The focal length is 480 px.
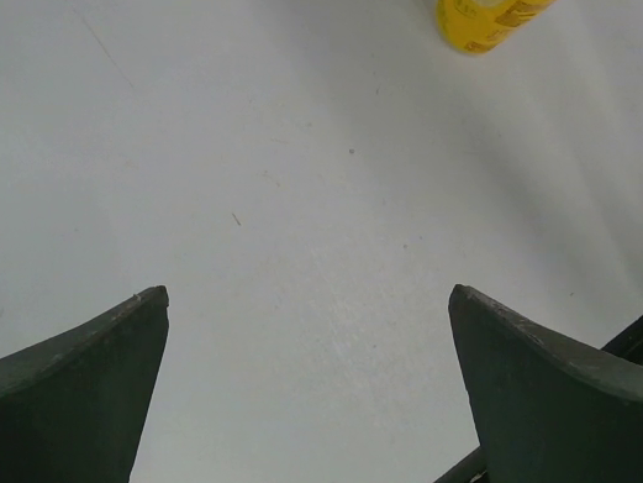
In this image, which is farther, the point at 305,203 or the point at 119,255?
the point at 305,203

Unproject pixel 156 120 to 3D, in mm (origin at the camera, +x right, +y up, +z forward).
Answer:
(-112, 82, 322)

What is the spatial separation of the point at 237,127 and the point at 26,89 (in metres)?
0.134

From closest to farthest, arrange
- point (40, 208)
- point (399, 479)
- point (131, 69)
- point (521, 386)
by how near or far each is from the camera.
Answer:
1. point (521, 386)
2. point (40, 208)
3. point (131, 69)
4. point (399, 479)

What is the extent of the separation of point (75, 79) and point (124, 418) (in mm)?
267

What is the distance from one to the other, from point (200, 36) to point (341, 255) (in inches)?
7.35

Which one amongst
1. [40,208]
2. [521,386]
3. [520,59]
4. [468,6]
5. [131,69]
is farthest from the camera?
[520,59]

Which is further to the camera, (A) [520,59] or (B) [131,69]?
(A) [520,59]

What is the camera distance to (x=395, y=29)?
1.305 feet

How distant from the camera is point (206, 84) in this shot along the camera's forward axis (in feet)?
1.108

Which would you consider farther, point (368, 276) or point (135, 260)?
point (368, 276)

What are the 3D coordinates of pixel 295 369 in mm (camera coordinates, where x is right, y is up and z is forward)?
(-18, -88, 333)

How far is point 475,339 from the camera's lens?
12.4 centimetres

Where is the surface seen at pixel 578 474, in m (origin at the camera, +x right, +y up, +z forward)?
(0.040, -0.036, 0.075)

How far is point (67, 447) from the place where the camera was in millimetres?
91

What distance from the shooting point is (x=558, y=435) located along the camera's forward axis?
8.1 centimetres

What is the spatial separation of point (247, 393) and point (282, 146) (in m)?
0.174

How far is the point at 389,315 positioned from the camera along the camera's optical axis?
36.2cm

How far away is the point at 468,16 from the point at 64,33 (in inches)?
11.85

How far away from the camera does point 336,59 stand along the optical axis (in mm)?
375

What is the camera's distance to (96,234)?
0.301 metres

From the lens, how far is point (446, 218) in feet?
1.281

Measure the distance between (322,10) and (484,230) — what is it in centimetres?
22.0
